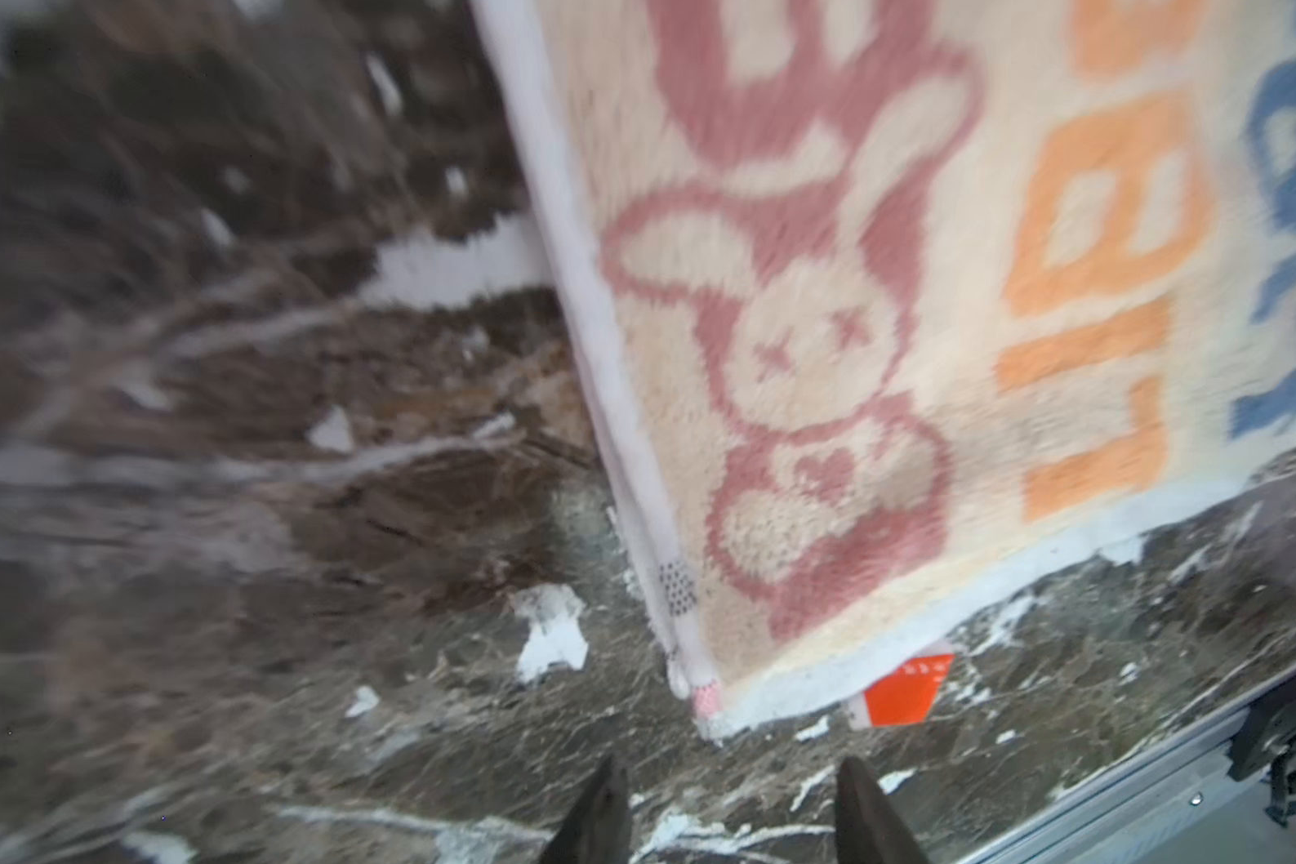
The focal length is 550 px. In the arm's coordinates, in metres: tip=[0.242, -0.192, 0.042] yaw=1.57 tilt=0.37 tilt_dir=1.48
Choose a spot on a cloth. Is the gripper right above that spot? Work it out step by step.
Cloth: at (1003, 269)
Where the gripper would land: (676, 668)
Error right in the picture ≈ 0.065 m
Error up in the picture ≈ 0.073 m
Picture right, in the arm's axes = (cos(yaw), sin(yaw)) = (cos(1.57), sin(1.57)) = (0.001, 1.000)
Picture up, in the arm's axes = (-sin(yaw), cos(yaw)) = (-1.000, 0.001)
Move = error right × picture right + error up × picture up = 0.065 × (0.001, 1.000) + 0.073 × (-1.000, 0.001) = (-0.073, 0.065) m
Goal = tip + move = (0.242, -0.192) + (-0.073, 0.065) = (0.169, -0.127) m
Length of the move = √((-0.073)² + 0.065²) = 0.098 m
Lined up (within 0.02 m)? 0.098 ≥ 0.02, so no
